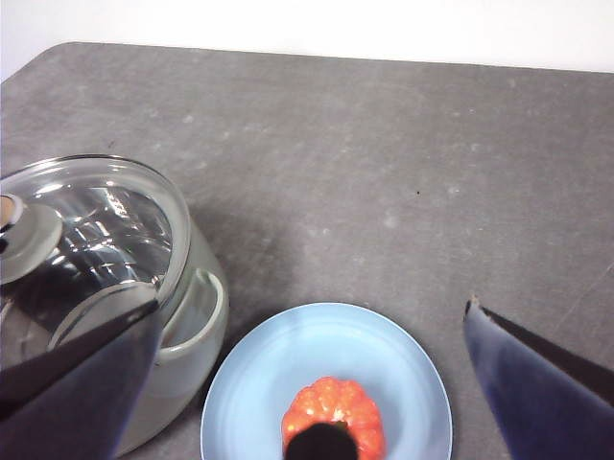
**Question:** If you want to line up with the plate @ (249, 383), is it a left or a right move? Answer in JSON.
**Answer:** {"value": "left"}

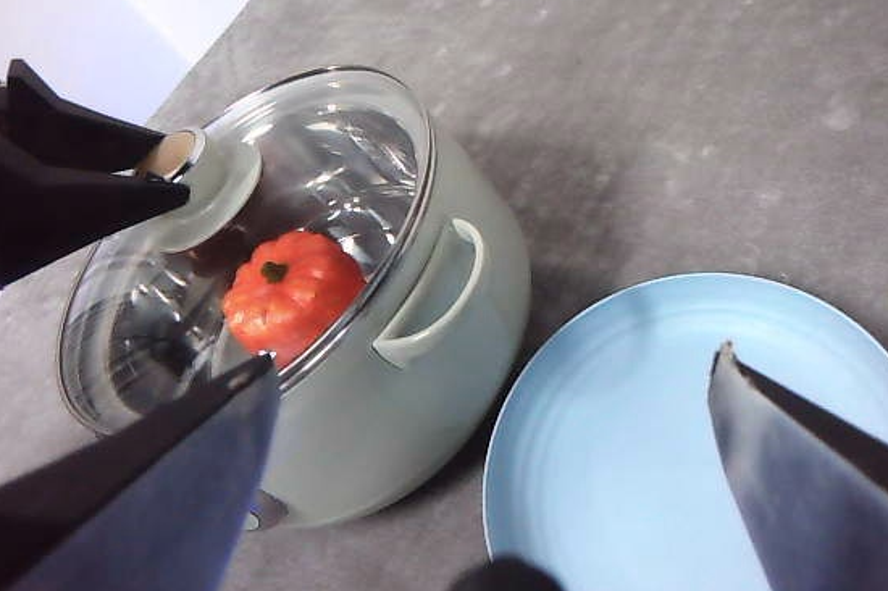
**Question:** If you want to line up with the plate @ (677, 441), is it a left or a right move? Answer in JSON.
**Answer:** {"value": "right"}

